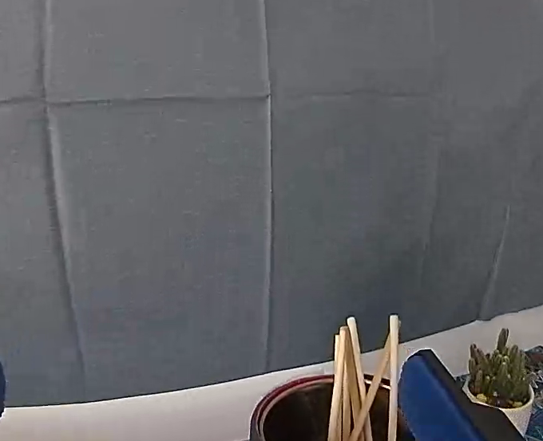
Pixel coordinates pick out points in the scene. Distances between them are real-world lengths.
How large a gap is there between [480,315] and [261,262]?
37.1 centimetres

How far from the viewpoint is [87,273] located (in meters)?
0.431

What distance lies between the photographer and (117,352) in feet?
1.525

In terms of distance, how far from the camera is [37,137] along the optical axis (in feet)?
1.260

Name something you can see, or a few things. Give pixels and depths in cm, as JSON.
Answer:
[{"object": "grey cloth", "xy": [152, 114], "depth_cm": 41.9}]

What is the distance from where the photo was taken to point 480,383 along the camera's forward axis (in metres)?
0.396

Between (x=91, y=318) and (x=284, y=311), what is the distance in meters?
0.203

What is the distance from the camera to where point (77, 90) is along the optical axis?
0.388 metres

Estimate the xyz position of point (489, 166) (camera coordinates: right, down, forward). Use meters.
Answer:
(0.286, -0.069, 0.594)

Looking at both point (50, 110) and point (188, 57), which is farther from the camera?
point (188, 57)

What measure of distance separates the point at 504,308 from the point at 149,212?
0.545 metres

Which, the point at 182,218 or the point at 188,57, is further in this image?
the point at 182,218

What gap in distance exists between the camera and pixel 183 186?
446mm

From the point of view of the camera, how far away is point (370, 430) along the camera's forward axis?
0.266 meters

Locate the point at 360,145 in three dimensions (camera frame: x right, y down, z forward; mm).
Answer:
(94, -78, 508)

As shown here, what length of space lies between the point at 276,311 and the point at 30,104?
32.2 cm

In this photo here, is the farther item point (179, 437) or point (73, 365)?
point (179, 437)

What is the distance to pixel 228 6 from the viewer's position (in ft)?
1.388
